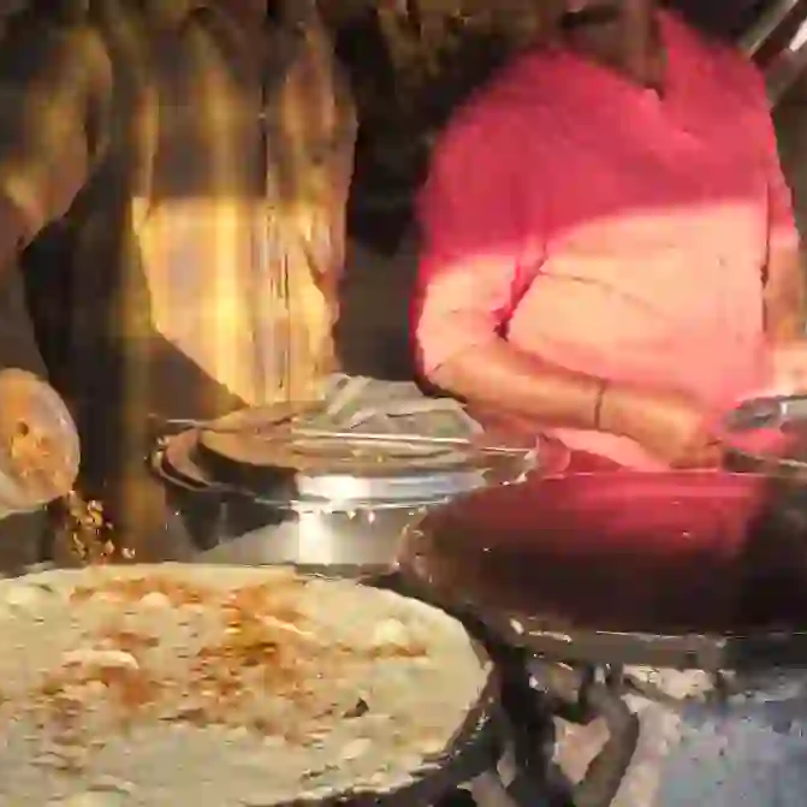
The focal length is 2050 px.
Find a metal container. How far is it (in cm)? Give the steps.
Position in the image: (321, 505)
Endpoints: (172, 517), (565, 461)
Apparent size = √((565 − 172)² + (517 − 461)²) = 397 px
Real size ≈ 38.4 cm
Depth = focal length × real size / apparent size = 2050 × 38.4 / 397 = 198.3 cm
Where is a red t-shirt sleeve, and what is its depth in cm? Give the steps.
Position in the image: (468, 242)
Endpoints: (454, 357), (486, 111)
Apparent size = √((486 − 454)² + (357 − 111)²) = 248 px
Real size ≈ 31.6 cm
Depth = focal length × real size / apparent size = 2050 × 31.6 / 248 = 261.2 cm
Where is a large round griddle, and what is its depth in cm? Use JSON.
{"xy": [696, 568], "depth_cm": 172.7}
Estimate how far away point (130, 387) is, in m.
2.44
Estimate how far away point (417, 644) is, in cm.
169.7
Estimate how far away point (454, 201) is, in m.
2.60
